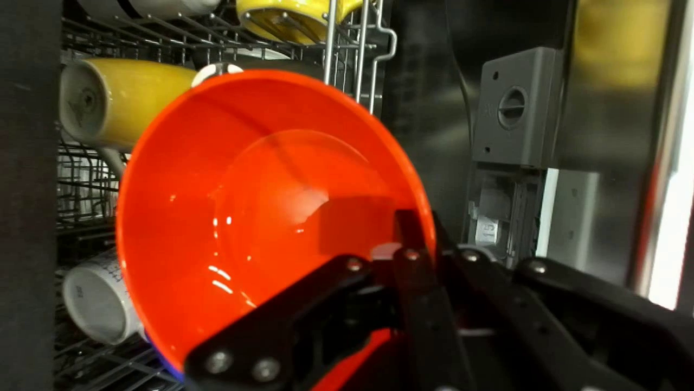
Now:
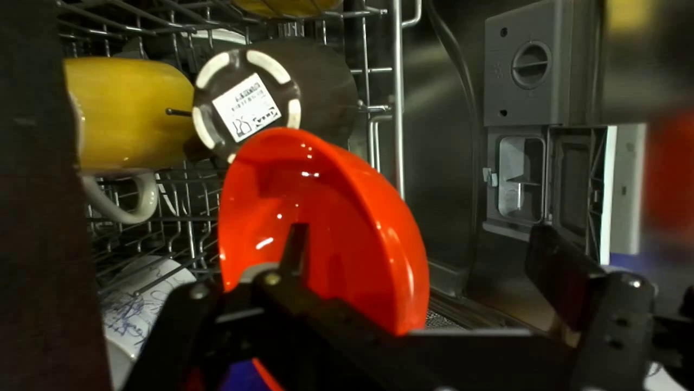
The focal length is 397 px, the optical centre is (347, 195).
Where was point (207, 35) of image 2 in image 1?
[234, 52]
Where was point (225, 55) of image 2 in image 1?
[213, 66]
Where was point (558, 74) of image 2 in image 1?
[532, 118]
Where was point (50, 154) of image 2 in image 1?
[36, 110]
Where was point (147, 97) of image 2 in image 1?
[167, 94]
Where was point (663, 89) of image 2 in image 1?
[610, 141]
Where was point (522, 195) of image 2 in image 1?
[499, 232]
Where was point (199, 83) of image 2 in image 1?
[193, 84]
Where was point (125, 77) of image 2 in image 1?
[154, 77]
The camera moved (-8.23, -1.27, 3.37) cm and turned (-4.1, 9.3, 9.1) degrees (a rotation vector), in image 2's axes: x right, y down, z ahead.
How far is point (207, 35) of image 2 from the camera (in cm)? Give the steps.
In image 1: (234, 52)
Lens distortion: small
Without the rotation = (234, 52) rotated by (4.1, -9.3, -9.1) degrees = (130, 35)
Shift in x = 130 - 207 = -77 px
Pixels from centre = 130 - 347 = -217 px
Depth = (focal length * move right - pixels from centre * move ahead) / shift = (397 * (-8.23) - (-217) * 3.37) / (-77) = (-3267.31 - (-731.29)) / (-77) = -2536.02 / (-77) = 32.9 cm
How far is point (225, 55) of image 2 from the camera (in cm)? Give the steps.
In image 1: (213, 66)
Lens distortion: small
Without the rotation = (213, 66) rotated by (4.1, -9.3, -9.1) degrees = (108, 53)
Shift in x = 108 - 225 = -117 px
Pixels from centre = 108 - 347 = -239 px
Depth = (focal length * move right - pixels from centre * move ahead) / shift = (397 * (-8.23) - (-239) * 3.37) / (-117) = (-3267.31 - (-805.43)) / (-117) = -2461.88 / (-117) = 21.0 cm
